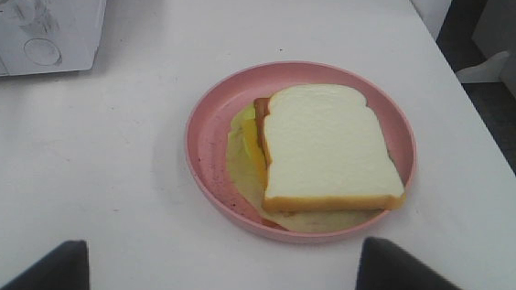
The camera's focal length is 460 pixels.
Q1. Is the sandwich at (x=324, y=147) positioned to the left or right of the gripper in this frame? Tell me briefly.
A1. Going by the photo, right.

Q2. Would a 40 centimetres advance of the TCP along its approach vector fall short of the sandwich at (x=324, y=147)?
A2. no

